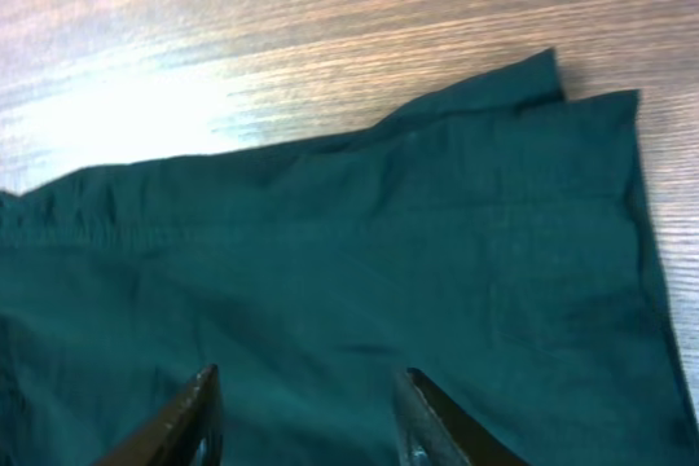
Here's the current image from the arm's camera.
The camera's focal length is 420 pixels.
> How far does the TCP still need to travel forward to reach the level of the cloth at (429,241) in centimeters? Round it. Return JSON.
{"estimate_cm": 14}
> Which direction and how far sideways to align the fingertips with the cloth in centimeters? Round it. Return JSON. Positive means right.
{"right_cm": 6}
